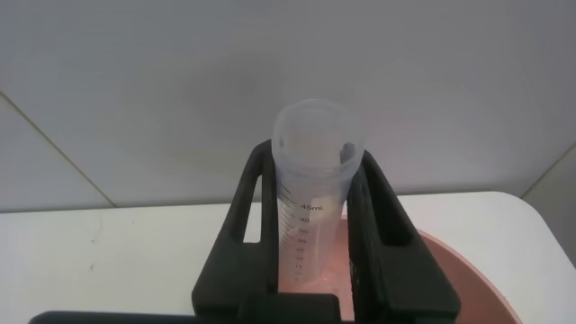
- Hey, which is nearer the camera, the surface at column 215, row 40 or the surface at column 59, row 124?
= surface at column 215, row 40
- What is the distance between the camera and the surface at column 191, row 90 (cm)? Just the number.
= 18.2
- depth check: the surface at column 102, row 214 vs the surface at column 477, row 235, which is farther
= surface at column 102, row 214
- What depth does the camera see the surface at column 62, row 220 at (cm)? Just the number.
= 27.7
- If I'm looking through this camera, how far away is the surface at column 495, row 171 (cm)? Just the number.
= 24.9
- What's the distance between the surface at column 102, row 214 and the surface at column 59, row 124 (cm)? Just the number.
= 10.8
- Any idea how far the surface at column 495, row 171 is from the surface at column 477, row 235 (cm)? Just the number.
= 5.8
